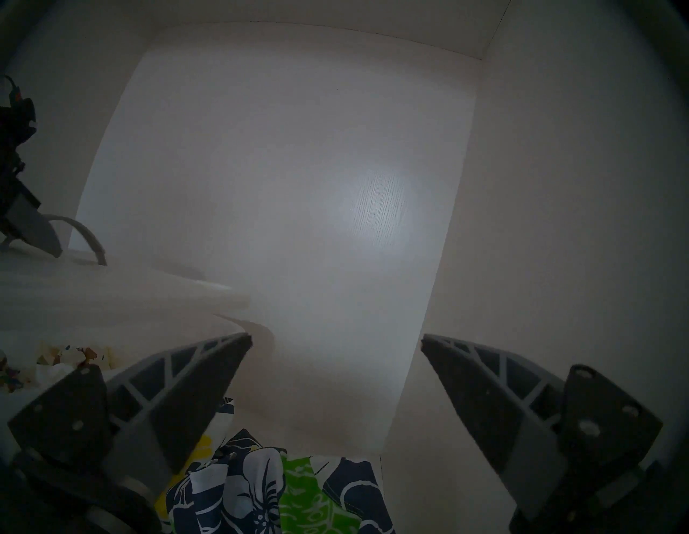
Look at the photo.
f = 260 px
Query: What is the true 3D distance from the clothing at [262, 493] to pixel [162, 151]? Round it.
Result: 72 centimetres
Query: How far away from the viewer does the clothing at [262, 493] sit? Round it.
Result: 18 centimetres
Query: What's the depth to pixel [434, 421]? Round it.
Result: 34 centimetres
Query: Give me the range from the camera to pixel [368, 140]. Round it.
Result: 54 centimetres
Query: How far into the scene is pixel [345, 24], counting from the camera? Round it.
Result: 55 centimetres
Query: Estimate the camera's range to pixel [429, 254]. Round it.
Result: 52 centimetres
